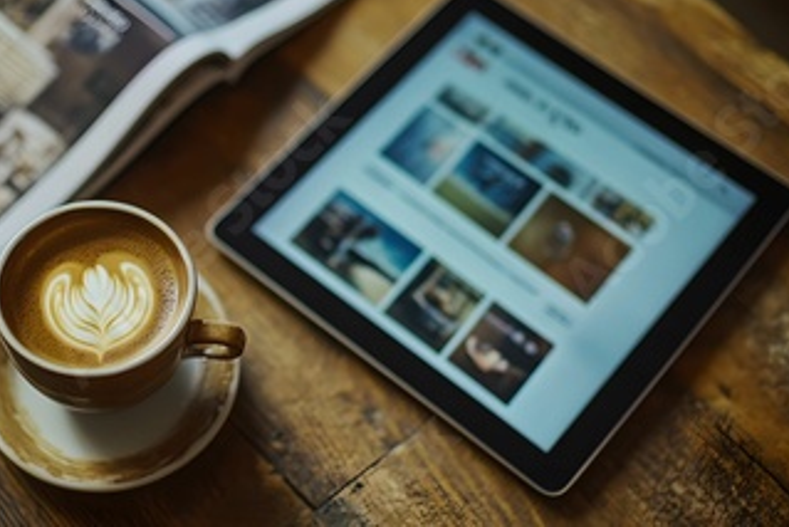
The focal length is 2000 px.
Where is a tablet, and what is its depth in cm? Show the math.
Location: (505, 231)
Endpoints: (263, 176), (728, 285)
Size in the image = √((728 − 263)² + (285 − 176)²) = 478 px
Physical size ≈ 23.8 cm
Depth = focal length × physical size / size in the image = 2000 × 23.8 / 478 = 99.6 cm
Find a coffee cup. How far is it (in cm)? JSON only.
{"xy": [102, 305], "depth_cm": 91.4}
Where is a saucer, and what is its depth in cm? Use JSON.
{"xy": [105, 431], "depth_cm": 93.6}
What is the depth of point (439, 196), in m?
1.009
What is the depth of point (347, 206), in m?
1.005
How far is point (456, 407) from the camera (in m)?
0.957
